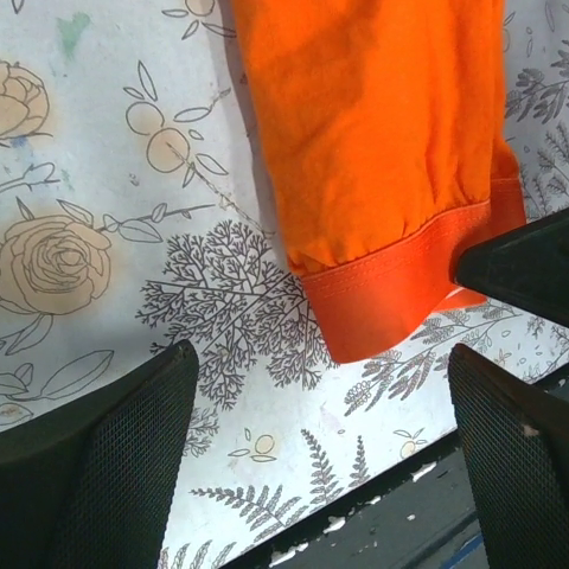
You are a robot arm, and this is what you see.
Straight-line range from the fingertips to the floral cloth located at column 51, row 228: 8.0 centimeters.
Taken left-right from the claw, the orange cloth located at column 376, row 71 is located 1.4 centimeters to the right.
Depth-wise, along the approach, the orange cloth located at column 376, row 71 lies in front of the fingers by 5.7 centimeters.
